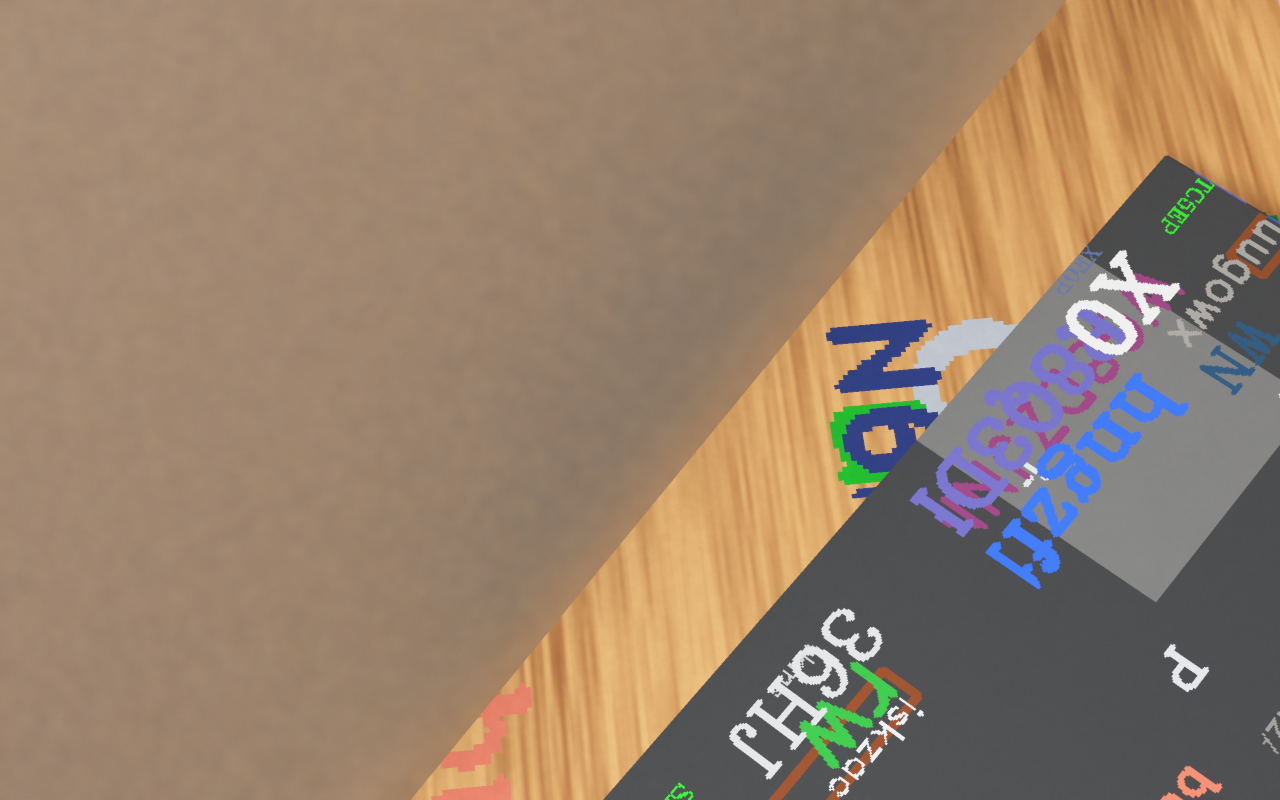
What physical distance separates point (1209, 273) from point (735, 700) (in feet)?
0.32

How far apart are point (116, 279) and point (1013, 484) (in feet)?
0.55

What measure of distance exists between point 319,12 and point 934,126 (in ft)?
0.61

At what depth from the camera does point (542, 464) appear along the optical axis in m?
0.30

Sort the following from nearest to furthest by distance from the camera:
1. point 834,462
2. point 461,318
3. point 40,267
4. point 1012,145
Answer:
point 40,267
point 461,318
point 834,462
point 1012,145

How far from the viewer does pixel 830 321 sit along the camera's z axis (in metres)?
0.36

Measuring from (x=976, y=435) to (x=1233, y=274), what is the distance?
0.156 ft

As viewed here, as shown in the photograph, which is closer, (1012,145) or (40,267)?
(40,267)

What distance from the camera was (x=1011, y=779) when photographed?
30.6 cm

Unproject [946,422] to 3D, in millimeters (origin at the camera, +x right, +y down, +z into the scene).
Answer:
(43, 3, 333)

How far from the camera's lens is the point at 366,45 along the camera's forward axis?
205mm

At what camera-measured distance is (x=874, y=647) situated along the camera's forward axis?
31.6 centimetres

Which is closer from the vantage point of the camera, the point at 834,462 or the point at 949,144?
the point at 834,462

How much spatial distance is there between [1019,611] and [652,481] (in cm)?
5.7

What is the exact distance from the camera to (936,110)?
362 millimetres

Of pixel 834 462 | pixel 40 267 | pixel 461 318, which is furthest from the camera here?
pixel 834 462

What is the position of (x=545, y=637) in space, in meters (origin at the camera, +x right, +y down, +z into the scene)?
(-0.013, 0.034, 0.336)

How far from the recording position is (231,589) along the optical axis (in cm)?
24.0

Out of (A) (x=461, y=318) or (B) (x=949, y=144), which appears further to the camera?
(B) (x=949, y=144)

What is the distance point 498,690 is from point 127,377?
0.458ft

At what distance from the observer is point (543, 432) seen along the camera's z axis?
0.29 metres

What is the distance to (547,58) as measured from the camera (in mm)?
237

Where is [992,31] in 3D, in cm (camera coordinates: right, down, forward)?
(5.4, -5.7, 36.5)
